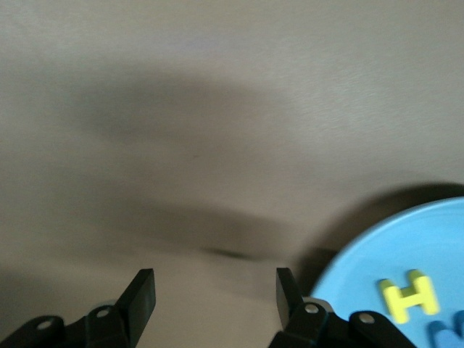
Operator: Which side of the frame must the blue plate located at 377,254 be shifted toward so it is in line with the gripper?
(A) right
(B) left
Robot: (B)
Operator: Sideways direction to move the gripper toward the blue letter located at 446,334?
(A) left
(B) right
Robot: (B)
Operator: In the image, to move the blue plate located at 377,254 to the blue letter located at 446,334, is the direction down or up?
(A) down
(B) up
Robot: (A)
